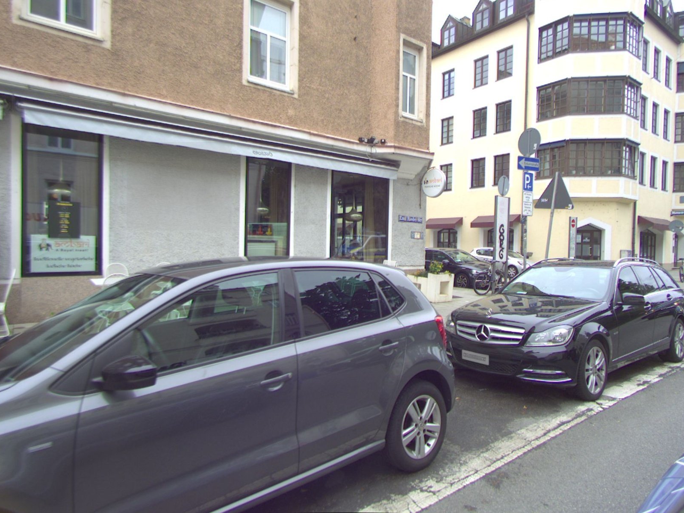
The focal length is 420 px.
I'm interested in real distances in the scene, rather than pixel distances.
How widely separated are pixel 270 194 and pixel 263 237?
1102 mm

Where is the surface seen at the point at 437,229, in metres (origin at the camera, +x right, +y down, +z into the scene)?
(7.00, -1.87, 30.77)

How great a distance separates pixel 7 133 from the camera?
22.0 ft

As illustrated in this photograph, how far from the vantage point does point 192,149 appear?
8445 mm

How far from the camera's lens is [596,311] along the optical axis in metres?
4.61

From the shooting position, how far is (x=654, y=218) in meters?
23.9

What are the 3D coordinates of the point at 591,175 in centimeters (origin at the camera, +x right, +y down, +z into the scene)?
(1325, -413, 2226)

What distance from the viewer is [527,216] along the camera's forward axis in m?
24.8

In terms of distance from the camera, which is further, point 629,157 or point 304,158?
point 629,157

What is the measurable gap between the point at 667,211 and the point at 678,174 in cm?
300

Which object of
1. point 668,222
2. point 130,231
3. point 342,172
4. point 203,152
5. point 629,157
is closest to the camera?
point 130,231

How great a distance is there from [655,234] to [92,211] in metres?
31.1

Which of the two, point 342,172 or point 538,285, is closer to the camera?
point 538,285

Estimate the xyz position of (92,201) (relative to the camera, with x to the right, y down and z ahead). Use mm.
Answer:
(-4491, -941, 7687)

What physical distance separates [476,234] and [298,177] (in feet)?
66.5

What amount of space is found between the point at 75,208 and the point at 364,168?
629 centimetres

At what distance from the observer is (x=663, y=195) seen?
1032 inches

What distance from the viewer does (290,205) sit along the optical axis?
32.1ft

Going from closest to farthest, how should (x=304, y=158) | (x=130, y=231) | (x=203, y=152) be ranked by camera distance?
1. (x=130, y=231)
2. (x=203, y=152)
3. (x=304, y=158)

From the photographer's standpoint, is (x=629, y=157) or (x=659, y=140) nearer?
(x=629, y=157)

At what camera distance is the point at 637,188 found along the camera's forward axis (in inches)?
893

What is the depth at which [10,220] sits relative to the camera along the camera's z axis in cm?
681

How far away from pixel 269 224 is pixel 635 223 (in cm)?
2301
